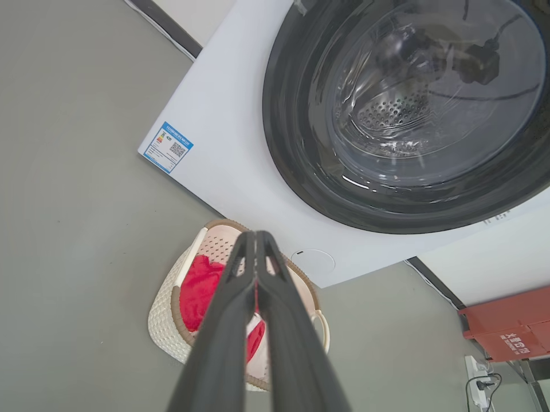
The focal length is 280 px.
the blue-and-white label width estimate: 68 mm.
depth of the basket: 520 mm.
